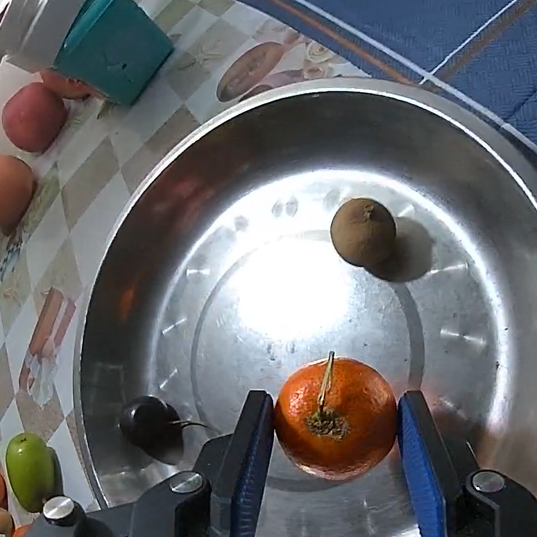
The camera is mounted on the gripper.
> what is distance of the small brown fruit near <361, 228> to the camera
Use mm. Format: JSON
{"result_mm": 157}
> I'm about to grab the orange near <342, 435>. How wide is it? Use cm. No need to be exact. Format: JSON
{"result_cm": 4}
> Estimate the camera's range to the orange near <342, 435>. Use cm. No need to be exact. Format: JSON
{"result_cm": 11}
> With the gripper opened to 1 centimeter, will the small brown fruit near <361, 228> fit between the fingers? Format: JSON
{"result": false}
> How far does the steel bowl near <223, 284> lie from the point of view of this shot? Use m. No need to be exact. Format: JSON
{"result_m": 0.21}
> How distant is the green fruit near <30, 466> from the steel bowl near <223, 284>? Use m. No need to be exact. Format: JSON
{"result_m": 0.19}
